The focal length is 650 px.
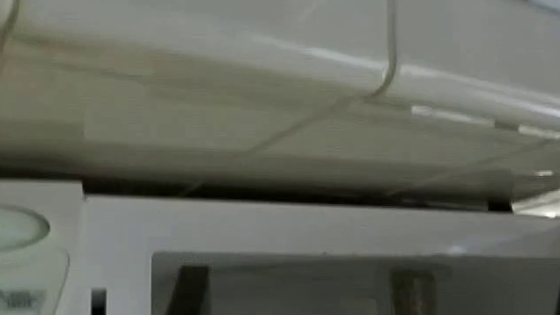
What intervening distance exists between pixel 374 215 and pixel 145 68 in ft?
0.875

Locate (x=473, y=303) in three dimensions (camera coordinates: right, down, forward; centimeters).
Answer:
(18.3, 13.9, 60.9)

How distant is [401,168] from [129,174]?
0.593 ft

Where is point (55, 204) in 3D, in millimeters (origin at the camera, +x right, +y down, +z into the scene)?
(-130, 28, 371)

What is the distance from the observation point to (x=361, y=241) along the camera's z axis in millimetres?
471

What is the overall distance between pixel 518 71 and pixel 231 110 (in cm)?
14.4

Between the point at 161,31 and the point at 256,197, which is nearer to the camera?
the point at 161,31

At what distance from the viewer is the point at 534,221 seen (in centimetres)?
53.0

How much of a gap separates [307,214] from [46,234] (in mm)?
183

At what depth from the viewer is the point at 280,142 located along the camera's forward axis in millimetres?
368

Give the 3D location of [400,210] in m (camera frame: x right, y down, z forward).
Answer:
(0.090, 0.041, 0.488)

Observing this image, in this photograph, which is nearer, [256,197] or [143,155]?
[143,155]

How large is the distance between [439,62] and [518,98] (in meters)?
0.053

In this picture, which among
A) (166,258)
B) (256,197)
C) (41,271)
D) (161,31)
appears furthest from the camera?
(256,197)

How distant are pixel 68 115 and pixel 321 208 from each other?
214mm

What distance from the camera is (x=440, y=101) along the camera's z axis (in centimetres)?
31.1

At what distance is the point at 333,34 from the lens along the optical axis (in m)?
0.278

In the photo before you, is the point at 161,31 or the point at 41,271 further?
the point at 41,271

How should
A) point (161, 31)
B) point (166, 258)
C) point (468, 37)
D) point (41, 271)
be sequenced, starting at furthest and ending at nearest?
point (166, 258)
point (41, 271)
point (468, 37)
point (161, 31)

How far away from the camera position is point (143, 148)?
14.54 inches

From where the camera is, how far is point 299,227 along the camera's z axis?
45.7cm

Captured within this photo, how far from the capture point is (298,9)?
10.69 inches

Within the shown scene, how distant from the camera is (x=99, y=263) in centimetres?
40.3
